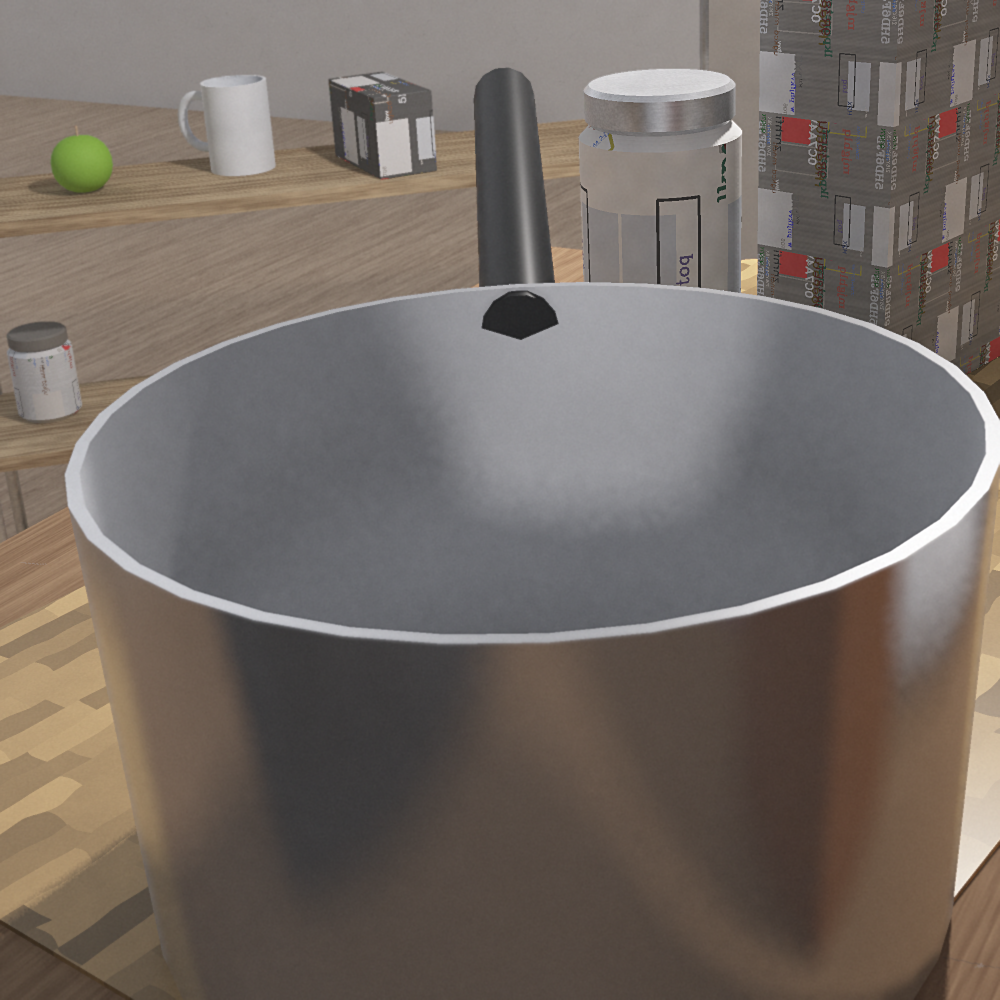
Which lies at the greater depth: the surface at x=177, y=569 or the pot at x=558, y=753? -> the surface at x=177, y=569
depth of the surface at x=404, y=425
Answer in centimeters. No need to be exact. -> 46 centimetres
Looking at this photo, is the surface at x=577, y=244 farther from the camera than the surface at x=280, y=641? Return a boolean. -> true
